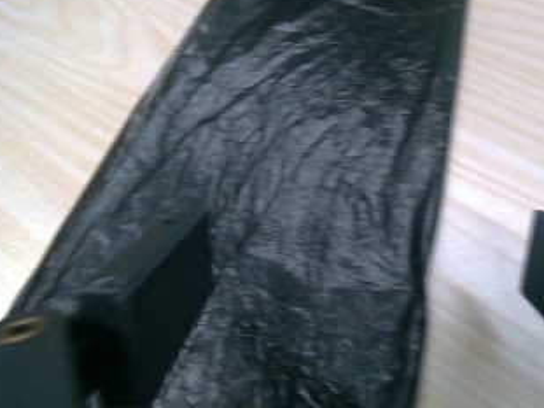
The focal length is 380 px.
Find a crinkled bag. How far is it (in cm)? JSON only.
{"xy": [308, 188], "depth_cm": 13.4}
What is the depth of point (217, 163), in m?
0.14
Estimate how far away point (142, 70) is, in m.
0.16
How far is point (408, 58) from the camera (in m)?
0.16
